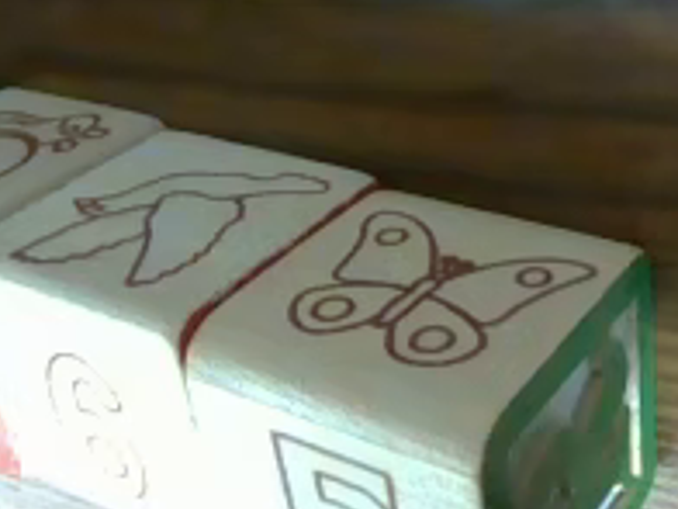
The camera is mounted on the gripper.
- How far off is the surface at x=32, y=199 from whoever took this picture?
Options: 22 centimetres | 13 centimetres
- 13 centimetres
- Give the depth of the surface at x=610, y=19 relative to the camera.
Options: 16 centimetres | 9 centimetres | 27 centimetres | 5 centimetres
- 9 centimetres
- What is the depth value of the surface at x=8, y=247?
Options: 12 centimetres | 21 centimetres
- 12 centimetres
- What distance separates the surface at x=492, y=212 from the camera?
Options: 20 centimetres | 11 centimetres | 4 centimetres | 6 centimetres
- 11 centimetres
